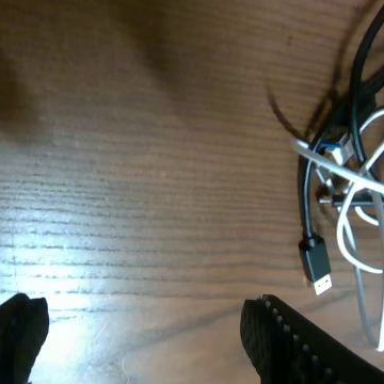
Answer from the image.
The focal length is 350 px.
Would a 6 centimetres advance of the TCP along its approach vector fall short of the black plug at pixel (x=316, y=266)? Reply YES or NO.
YES
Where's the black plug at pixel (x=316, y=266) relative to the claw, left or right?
right
